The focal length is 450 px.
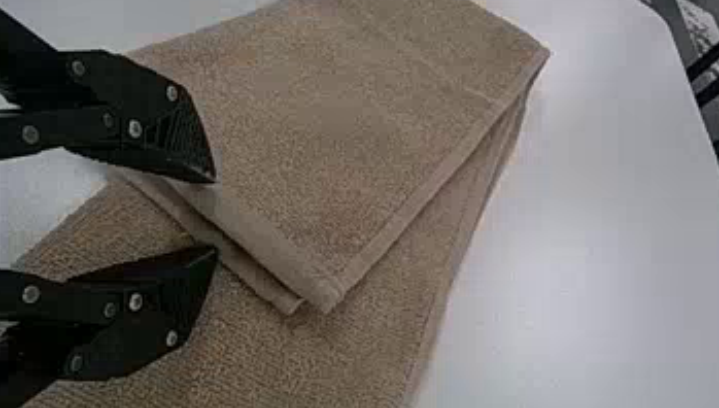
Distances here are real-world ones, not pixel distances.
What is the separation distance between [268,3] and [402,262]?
21.6cm

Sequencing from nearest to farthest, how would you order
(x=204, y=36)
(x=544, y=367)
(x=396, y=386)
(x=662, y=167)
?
(x=396, y=386) → (x=544, y=367) → (x=204, y=36) → (x=662, y=167)

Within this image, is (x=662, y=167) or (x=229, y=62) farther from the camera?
(x=662, y=167)

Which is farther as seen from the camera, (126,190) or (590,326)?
(590,326)

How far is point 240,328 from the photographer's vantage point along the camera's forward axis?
19.0 cm

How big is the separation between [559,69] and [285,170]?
0.319 meters

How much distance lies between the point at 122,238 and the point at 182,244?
0.96 inches

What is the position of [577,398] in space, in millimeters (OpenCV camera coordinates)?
(116, 103, 231)

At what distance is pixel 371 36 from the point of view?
0.323m

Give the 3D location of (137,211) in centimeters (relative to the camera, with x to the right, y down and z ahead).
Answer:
(-10.1, 0.3, 20.5)

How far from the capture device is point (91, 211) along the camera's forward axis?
0.198 metres

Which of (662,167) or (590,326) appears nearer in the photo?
(590,326)

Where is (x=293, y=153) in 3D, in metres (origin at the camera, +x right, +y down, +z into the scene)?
(-0.036, -0.027, 0.244)

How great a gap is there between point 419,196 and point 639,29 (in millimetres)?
488

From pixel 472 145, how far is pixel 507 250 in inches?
2.79

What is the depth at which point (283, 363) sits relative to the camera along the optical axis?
186mm

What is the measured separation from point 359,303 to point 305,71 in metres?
0.151

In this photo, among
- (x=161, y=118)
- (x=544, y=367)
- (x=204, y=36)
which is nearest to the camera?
(x=161, y=118)

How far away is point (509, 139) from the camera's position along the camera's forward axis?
1.070 feet

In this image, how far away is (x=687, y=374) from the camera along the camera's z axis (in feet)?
0.878

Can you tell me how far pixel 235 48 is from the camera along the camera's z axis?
0.272m

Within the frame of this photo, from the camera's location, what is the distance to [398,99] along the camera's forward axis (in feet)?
0.961

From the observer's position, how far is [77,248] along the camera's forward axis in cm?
18.9
